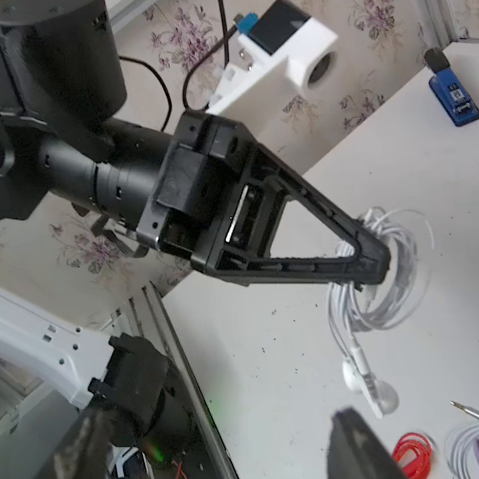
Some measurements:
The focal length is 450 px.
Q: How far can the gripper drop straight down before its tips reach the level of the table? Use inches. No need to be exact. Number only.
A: 14
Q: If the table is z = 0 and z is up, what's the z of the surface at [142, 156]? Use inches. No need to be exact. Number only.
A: 14
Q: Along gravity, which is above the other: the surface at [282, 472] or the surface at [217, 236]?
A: surface at [217, 236]
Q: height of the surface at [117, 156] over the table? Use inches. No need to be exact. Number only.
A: 14
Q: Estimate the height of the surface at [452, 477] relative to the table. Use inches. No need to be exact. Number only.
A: 0
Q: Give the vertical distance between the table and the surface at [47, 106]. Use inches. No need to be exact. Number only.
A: 16
